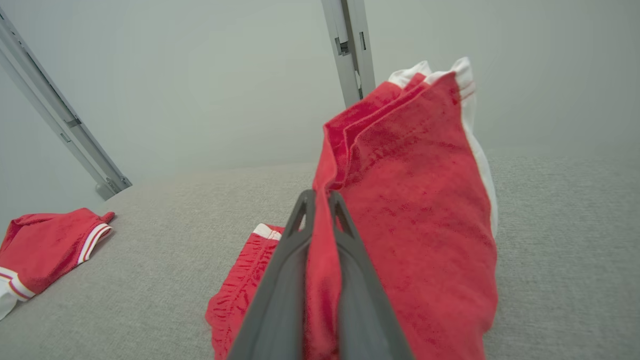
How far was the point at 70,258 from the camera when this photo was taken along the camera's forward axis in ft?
1.149

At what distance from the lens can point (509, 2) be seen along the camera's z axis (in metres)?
0.455

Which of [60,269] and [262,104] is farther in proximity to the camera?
[262,104]

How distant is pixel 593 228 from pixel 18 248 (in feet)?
2.231

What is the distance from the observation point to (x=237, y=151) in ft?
2.693

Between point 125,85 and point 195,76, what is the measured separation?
0.896ft

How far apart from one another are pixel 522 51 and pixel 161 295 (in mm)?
689

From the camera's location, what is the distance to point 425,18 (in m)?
0.501

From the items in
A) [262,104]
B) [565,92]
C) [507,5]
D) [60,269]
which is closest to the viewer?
[60,269]

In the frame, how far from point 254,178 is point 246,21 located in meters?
0.397

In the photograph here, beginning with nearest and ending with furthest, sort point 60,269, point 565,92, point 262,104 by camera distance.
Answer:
1. point 60,269
2. point 565,92
3. point 262,104

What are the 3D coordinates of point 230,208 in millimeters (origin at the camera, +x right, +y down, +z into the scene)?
(-124, 39, 362)

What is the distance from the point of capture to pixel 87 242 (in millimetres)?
363

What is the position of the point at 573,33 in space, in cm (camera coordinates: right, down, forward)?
(44.8, -25.8, 45.5)

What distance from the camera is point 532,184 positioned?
26.5 centimetres

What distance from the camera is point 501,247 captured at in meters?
0.215

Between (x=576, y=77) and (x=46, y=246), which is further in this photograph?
(x=576, y=77)

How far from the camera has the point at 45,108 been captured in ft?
2.766

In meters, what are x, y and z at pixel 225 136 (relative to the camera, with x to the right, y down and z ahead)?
(-0.289, -0.134, 0.797)

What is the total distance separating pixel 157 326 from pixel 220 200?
0.184m

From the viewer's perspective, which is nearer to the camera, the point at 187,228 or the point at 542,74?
the point at 187,228

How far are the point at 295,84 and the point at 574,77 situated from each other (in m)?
0.563

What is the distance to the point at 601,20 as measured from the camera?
1.417 ft
